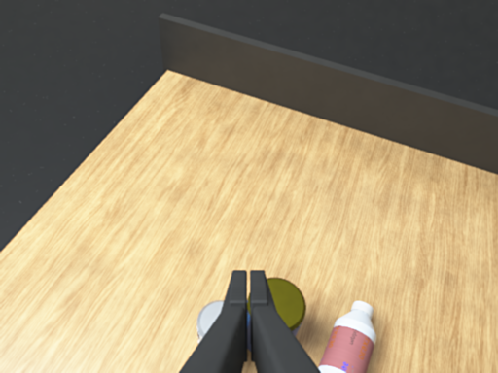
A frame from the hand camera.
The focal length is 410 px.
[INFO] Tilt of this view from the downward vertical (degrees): 39 degrees
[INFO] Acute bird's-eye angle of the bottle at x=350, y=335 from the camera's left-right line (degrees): 63 degrees
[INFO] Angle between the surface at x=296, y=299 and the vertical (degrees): 89 degrees
